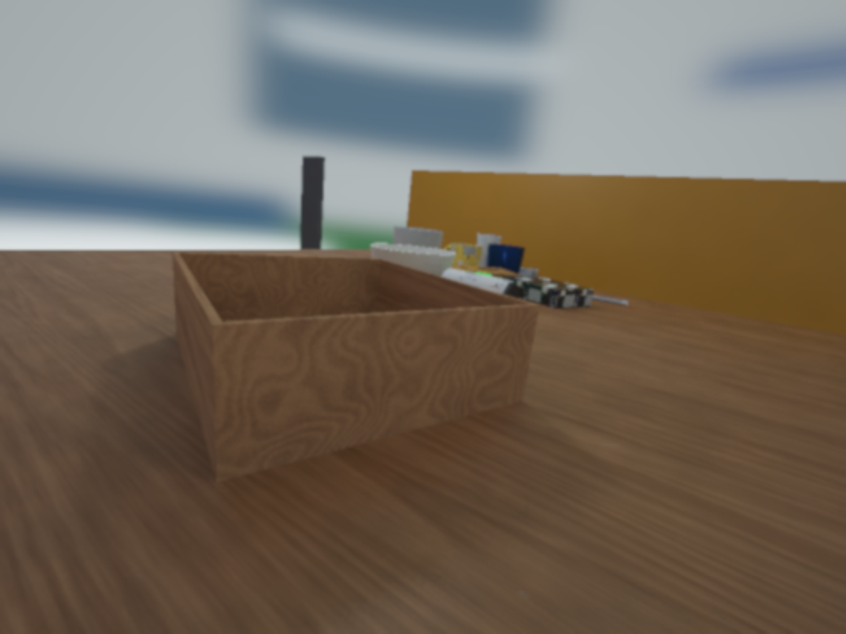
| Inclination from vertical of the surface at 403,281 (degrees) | 0 degrees |
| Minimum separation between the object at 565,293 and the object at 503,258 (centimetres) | 12 cm |
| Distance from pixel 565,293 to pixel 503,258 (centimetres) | 28 cm |
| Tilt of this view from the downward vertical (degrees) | 76 degrees |
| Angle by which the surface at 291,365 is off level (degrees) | 90 degrees |
